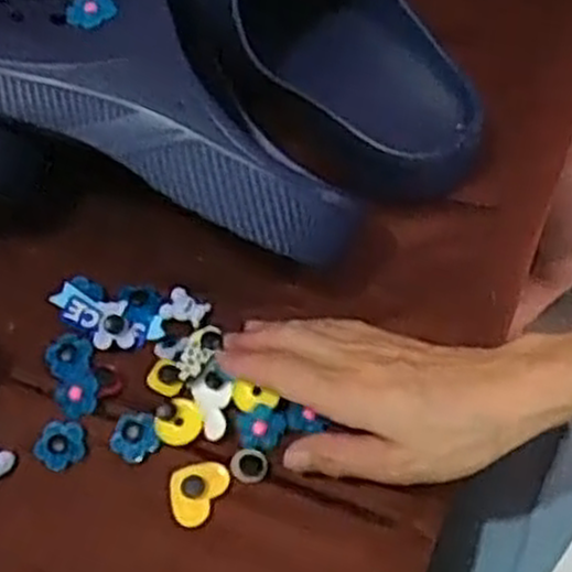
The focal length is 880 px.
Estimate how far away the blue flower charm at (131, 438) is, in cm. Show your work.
Edges: (136, 412), (136, 464)
Real size ≈ 2.7 cm
Size in pixels = 464 - 412 = 52 px
Distance from the camera = focal length · real size / size in pixels = 880 · 2.7 / 52 = 45.7 cm
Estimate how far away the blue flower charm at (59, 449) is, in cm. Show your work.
Edges: (32, 448), (87, 448)
Real size ≈ 2.8 cm
Size in pixels = 87 - 32 = 55 px
Distance from the camera = focal length · real size / size in pixels = 880 · 2.8 / 55 = 44.8 cm
